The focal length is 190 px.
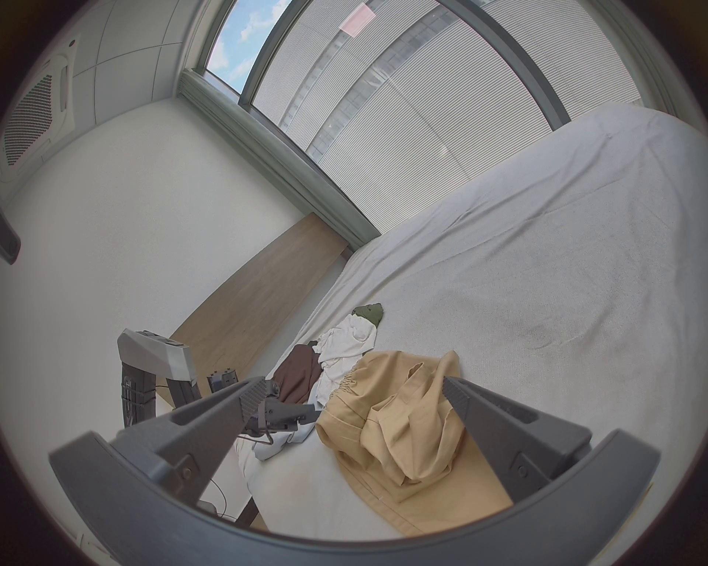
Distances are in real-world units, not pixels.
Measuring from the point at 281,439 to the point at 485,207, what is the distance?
87.9 centimetres

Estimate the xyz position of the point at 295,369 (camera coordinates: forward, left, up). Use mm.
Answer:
(555, 182, -269)

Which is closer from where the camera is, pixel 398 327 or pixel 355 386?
pixel 355 386

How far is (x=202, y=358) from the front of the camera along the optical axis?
714 millimetres

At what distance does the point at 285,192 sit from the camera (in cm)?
139.1

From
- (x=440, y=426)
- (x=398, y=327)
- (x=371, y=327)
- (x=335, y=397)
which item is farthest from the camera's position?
(x=371, y=327)

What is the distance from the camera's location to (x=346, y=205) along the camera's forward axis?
4.233ft

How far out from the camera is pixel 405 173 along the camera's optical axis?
42.43 inches

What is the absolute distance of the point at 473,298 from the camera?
1.073ft

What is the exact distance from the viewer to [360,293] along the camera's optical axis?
78.1cm

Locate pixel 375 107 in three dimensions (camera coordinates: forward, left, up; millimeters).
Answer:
(879, -134, 1046)

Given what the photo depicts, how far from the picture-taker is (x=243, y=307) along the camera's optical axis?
0.915 m

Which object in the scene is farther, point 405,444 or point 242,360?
point 242,360

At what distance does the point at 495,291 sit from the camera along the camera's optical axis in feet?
0.974

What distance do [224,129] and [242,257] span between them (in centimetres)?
115.2

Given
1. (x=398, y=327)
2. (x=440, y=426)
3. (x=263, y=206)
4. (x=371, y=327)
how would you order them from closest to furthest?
(x=440, y=426)
(x=398, y=327)
(x=371, y=327)
(x=263, y=206)

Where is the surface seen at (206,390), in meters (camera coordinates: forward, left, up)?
(0.669, 0.671, -0.486)

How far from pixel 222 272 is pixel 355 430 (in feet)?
3.469

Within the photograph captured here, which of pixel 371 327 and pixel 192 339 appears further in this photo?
pixel 192 339

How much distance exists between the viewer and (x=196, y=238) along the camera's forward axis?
895mm

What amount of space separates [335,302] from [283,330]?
0.344 metres

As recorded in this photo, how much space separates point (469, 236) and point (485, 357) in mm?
372

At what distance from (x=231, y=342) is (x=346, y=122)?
1448mm
